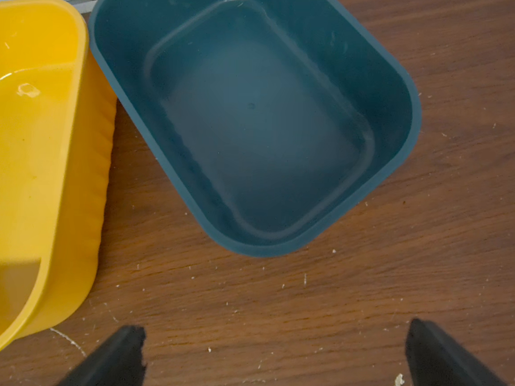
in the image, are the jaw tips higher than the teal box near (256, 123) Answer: no
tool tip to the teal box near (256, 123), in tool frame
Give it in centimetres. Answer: 0.8 cm left, 0.2 cm up and 19.6 cm forward
